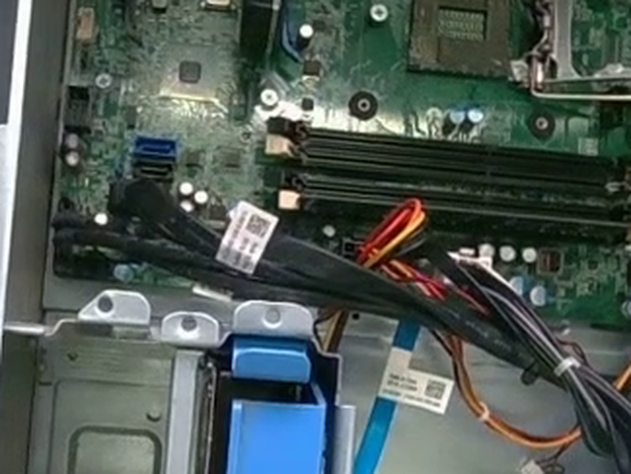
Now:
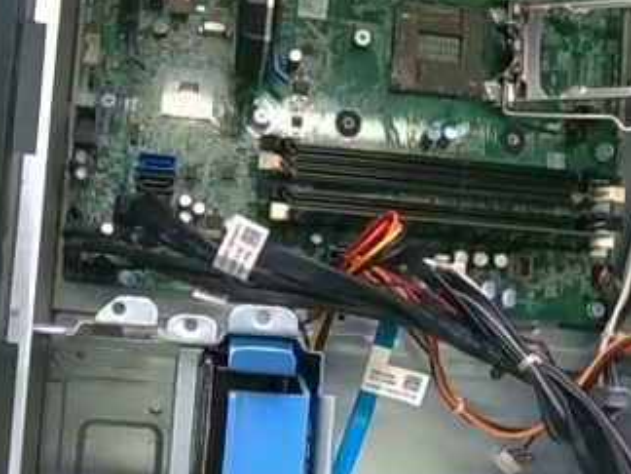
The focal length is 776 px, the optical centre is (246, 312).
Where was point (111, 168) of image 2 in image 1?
[106, 154]
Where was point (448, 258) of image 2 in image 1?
[473, 252]
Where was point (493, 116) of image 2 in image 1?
[520, 97]
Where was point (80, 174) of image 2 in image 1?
[72, 160]
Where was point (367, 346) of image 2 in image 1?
[384, 348]
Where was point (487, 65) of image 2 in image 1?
[514, 43]
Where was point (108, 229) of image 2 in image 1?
[102, 220]
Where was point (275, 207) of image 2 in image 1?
[284, 196]
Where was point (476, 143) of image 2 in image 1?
[501, 127]
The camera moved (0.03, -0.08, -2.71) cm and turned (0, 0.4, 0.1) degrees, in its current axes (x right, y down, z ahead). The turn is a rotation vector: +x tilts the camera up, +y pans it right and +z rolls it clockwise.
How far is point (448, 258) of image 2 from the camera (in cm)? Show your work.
Same point in image 1: (473, 252)
Lens distortion: small
Corrected for the turn = (473, 252) rotated by (0, -0.4, -0.1) degrees = (467, 252)
Shift in x = 467 − 448 = 19 px
Pixels from centre = 467 − 246 = 221 px
Depth = (focal length × move right − pixels from centre × move ahead) / shift = (776 × 0.03 − 221 × (-2.71)) / 19 = (23.28 − (-598.91)) / 19 = 622.19 / 19 = 32.7 cm
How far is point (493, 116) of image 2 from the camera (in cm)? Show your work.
Same point in image 1: (520, 97)
Lens distortion: small
Corrected for the turn = (520, 97) rotated by (0, -0.4, -0.1) degrees = (514, 97)
Shift in x = 514 − 493 = 21 px
Pixels from centre = 514 − 246 = 268 px
Depth = (focal length × move right − pixels from centre × move ahead) / shift = (776 × 0.03 − 268 × (-2.71)) / 21 = (23.28 − (-726.28)) / 21 = 749.56 / 21 = 35.7 cm
